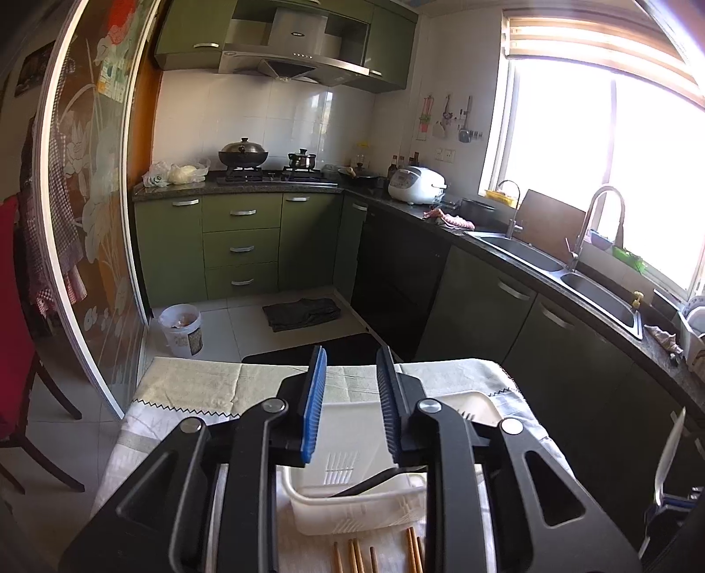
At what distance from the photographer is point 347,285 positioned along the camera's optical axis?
5.855 ft

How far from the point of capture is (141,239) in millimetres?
1152

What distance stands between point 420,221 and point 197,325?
118.0cm

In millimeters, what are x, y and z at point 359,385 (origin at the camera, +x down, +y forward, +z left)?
(139, 374, -14)

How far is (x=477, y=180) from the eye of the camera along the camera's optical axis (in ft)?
4.63

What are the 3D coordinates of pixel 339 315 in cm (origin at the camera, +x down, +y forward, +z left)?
(17.5, 178.5, 7.4)

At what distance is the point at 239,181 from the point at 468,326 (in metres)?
1.43

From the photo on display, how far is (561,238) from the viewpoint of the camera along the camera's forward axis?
3.138 feet

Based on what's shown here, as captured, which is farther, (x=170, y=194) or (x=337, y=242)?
(x=337, y=242)

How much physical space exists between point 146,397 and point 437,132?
1.98 meters

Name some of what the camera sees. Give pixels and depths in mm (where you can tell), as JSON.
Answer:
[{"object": "dark fork", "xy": [376, 480]}, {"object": "bucket", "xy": [181, 329], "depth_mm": 1134}, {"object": "sink", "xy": [599, 295]}, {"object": "white plastic caddy", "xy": [353, 511]}]

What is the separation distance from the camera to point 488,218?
1.28 metres

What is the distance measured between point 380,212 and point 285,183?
1.951 ft

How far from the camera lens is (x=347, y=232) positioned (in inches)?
65.96

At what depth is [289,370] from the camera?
1.239 ft

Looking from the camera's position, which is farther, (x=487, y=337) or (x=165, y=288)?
(x=165, y=288)

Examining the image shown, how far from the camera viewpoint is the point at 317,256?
1.80 meters

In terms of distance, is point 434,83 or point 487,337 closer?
point 487,337
